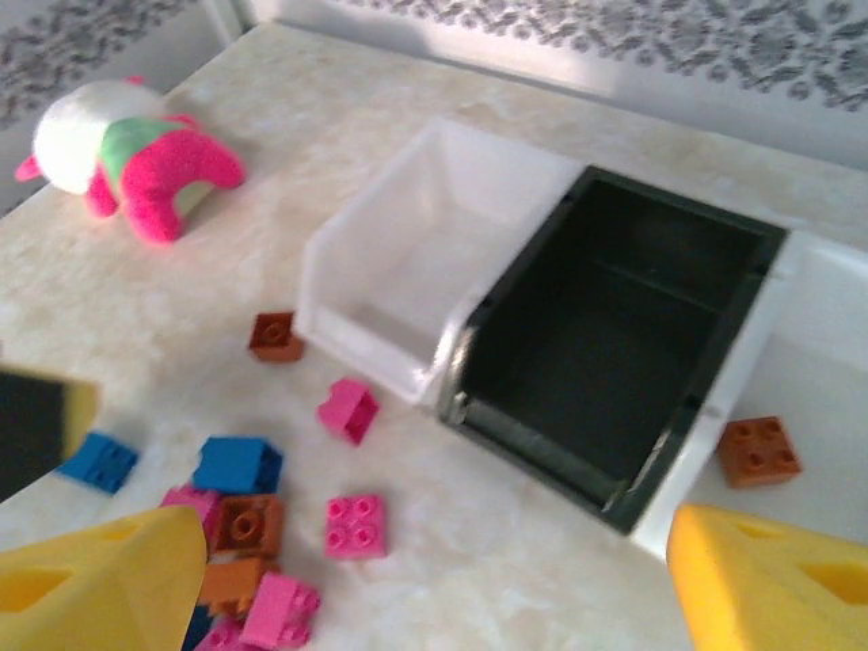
Up or down in the image: which way must the black tray at (624, 341) move to reach the orange-brown brick at (758, 452)?
down
To bring the orange-brown brick at (758, 452) to the black tray at (624, 341), is the motion to the right or to the left in the image?
left
